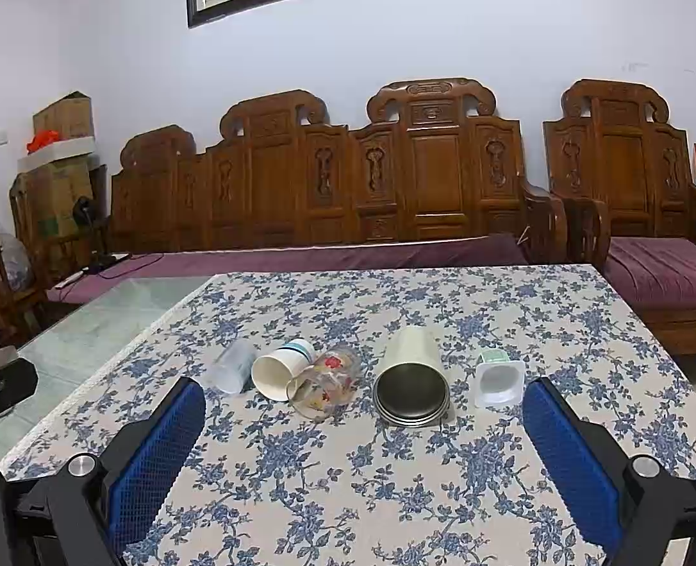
Between the surface at <341, 172> and the surface at <504, 561>, how far is it? Use inches.
Best guess: 59.9 in.
how much further back is the surface at <40, 285> compared to the surface at <420, 271>
Use inches.
About 25.4 in.
What depth would a depth sensor at the camera report for the surface at <341, 172>? Use inches.
I'd say 63.1 in.
